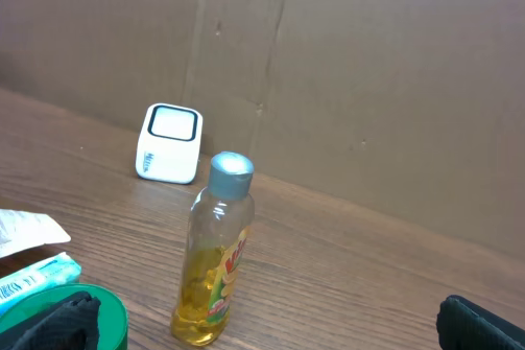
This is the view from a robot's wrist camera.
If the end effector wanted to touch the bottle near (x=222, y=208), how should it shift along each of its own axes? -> Left 1.5 inches, then down 1.7 inches, then forward 5.5 inches
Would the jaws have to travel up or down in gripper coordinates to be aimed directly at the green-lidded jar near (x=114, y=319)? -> Down
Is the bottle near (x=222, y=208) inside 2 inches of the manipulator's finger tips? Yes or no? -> No
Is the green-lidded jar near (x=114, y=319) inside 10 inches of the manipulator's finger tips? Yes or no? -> Yes
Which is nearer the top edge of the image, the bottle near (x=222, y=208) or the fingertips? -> The bottle near (x=222, y=208)
